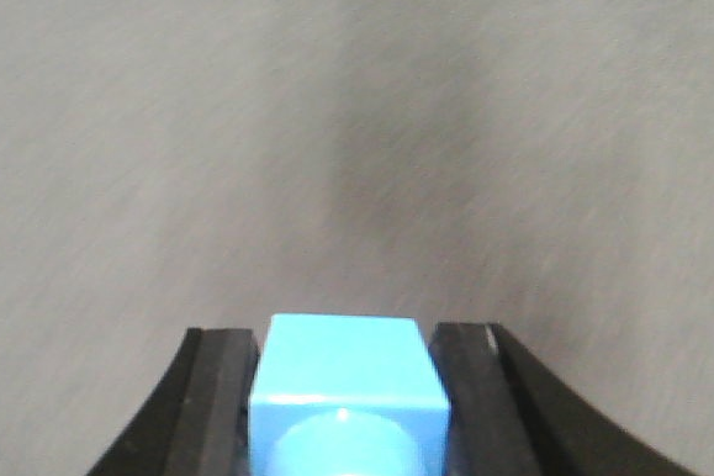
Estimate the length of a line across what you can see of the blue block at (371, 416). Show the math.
Actual size ≈ 2.8 cm
Endpoints: (250, 407), (446, 423)
Apparent size = √((446 − 250)² + (423 − 407)²) = 197 px
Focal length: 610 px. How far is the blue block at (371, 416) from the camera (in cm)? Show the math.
Depth = focal length × actual size ÷ apparent size = 610 × 2.8 ÷ 197 = 8.7 cm
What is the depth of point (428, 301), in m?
0.228
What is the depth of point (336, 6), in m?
0.241
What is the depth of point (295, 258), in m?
0.231
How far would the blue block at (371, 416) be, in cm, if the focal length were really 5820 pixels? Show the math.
Depth = focal length × actual size ÷ apparent size = 5820 × 2.8 ÷ 197 = 82.7 cm
